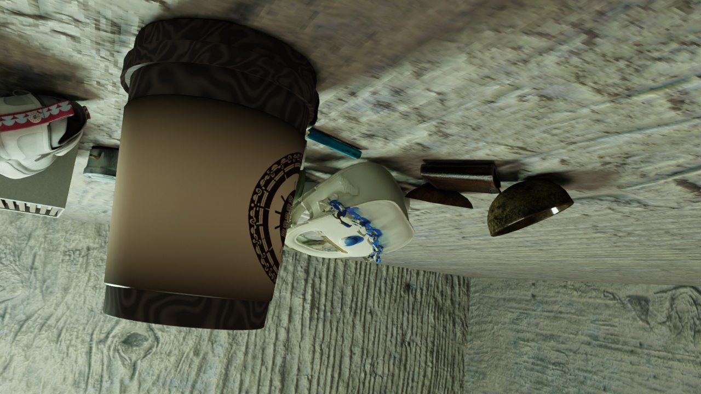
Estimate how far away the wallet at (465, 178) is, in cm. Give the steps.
Edges: (421, 176), (498, 177)
Actual size across the view ≈ 11.0 cm
Apparent size = √((498 − 421)² + (177 − 176)²) = 77 px
Focal length ≈ 500 px
Depth = focal length × actual size / apparent size = 500 × 11.0 / 77 = 71.4 cm
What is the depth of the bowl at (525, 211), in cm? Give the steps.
Edges: (487, 223), (566, 190)
Actual size across the view ≈ 12.4 cm
Apparent size = √((566 − 487)² + (223 − 190)²) = 86 px
Depth = focal length × actual size / apparent size = 500 × 12.4 / 86 = 72.1 cm
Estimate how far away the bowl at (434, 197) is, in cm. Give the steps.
Edges: (406, 194), (472, 206)
Actual size across the view ≈ 11.0 cm
Apparent size = √((472 − 406)² + (206 − 194)²) = 67 px
Depth = focal length × actual size / apparent size = 500 × 11.0 / 67 = 82.1 cm
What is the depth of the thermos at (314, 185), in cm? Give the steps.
Edges: (303, 188), (410, 201)
Actual size across the view ≈ 18.4 cm
Apparent size = √((410 − 303)² + (201 − 188)²) = 108 px
Depth = focal length × actual size / apparent size = 500 × 18.4 / 108 = 85.2 cm
